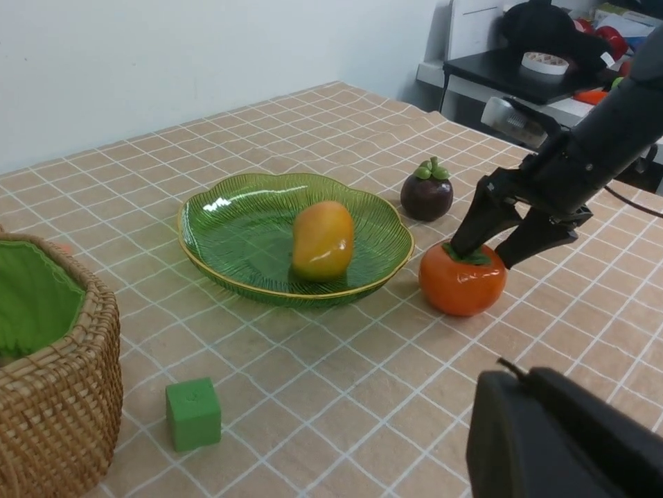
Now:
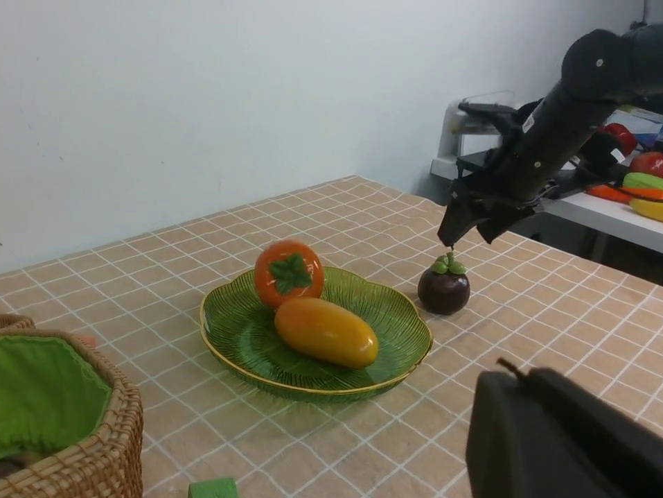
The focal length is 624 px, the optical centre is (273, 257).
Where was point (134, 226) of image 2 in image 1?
[107, 133]
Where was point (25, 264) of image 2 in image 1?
out of view
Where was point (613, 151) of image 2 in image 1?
[603, 55]
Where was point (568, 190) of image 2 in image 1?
[556, 95]
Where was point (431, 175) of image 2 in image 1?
[417, 81]
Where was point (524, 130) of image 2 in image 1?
moved
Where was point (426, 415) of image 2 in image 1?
[405, 317]
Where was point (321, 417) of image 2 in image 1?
[302, 321]
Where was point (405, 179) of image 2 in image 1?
[390, 85]
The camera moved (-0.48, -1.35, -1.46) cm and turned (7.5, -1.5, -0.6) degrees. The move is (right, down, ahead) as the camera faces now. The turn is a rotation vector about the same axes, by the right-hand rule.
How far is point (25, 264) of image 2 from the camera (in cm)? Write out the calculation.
Same point in image 1: out of view, so can't triangulate
Depth by eye ~ 81.1 cm
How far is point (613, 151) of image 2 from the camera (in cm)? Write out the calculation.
Same point in image 1: (603, 55)
Lens distortion: small
With the camera's turn undone = (603, 55) rotated by (-7.5, 1.5, 0.6) degrees = (615, 143)
Shift in y = 143 - 151 = -8 px, too small to triangulate
Depth by eye ~ 140.2 cm
